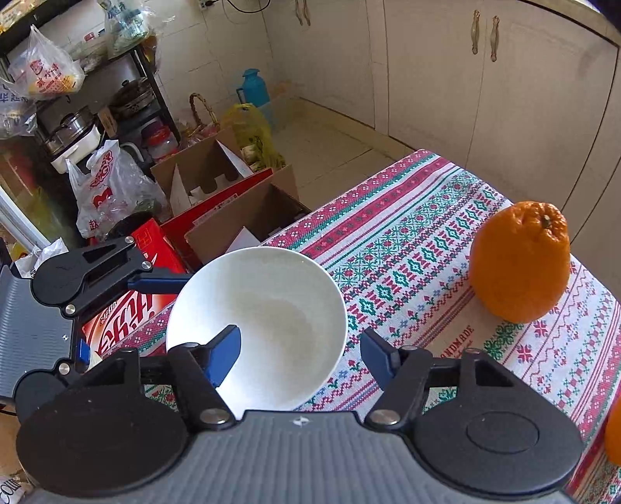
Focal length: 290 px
How far is pixel (496, 171) from me, looking through this camera? Use inches. Say it as you would aloud.

Twenty-nine inches.

Compare the depth of pixel (346, 95) and pixel (210, 396). Which is farther?

Pixel (346, 95).

Based on this photo, what's the distance between pixel (196, 78) and the blue flask at (254, 87)? Use inches. Say it as you would aloud.

Thirteen inches.

Can you tell how far the blue flask at (254, 87) is from the camera? Use inches. Say it as you would aloud.

Forty-nine inches.

